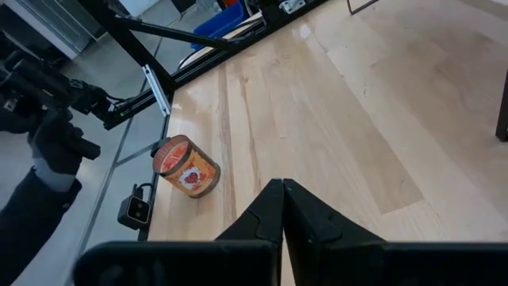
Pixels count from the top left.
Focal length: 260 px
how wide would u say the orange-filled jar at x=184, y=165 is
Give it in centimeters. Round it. 7 cm
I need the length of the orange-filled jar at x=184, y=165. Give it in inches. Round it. 4 in
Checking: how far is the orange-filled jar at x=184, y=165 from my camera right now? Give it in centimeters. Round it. 40 cm
